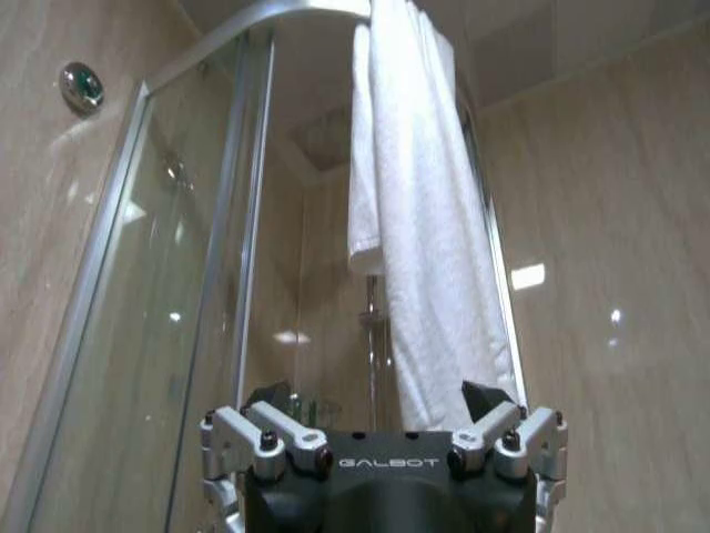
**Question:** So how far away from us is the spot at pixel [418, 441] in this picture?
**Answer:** about 0.132m

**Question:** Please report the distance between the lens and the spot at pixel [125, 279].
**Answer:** about 0.831m

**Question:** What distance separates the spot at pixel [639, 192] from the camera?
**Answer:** about 1.186m

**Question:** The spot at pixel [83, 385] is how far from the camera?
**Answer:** about 0.737m

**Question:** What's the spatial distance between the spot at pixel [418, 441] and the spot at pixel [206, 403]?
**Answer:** about 0.523m

